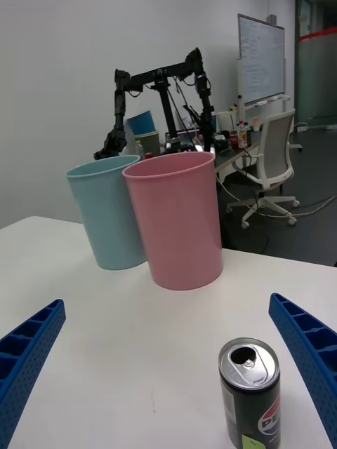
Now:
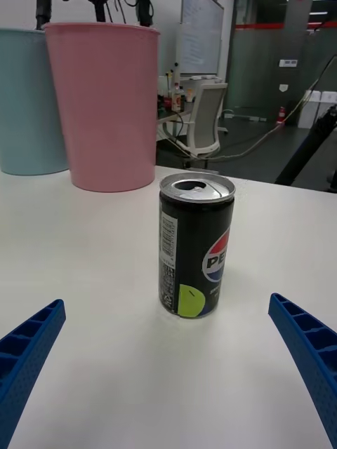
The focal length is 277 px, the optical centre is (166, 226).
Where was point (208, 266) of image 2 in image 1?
[263, 426]
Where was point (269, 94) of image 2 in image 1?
out of view
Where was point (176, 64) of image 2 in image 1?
[239, 97]
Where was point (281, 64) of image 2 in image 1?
out of view
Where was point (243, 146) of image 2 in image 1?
[322, 161]
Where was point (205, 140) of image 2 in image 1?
[277, 168]
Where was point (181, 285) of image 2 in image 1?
[243, 436]
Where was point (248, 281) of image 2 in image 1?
[310, 415]
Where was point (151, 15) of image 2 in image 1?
[209, 88]
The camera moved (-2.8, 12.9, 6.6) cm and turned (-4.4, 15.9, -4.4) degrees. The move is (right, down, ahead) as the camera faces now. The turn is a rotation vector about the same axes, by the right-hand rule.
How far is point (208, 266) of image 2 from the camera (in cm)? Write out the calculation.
Match in image 1: (263, 426)
Lens distortion: too large to triangulate
Depth ≈ 19.4 cm
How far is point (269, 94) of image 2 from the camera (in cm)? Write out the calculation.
Match in image 1: out of view, so can't triangulate
Depth ≈ 620.5 cm
